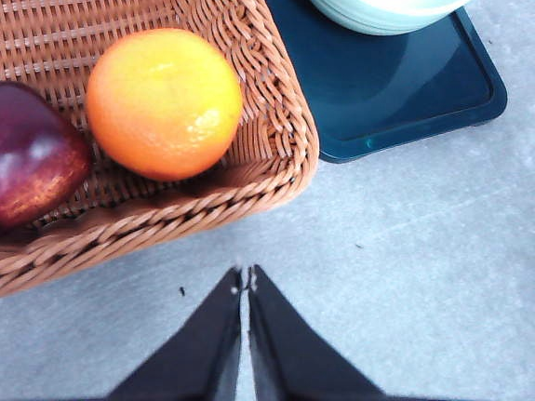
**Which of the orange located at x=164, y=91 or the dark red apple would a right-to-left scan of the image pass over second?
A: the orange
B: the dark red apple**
B: the dark red apple

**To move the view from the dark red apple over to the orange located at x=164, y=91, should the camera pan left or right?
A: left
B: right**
B: right

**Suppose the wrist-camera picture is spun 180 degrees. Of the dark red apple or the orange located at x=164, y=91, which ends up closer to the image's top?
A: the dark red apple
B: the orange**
A: the dark red apple

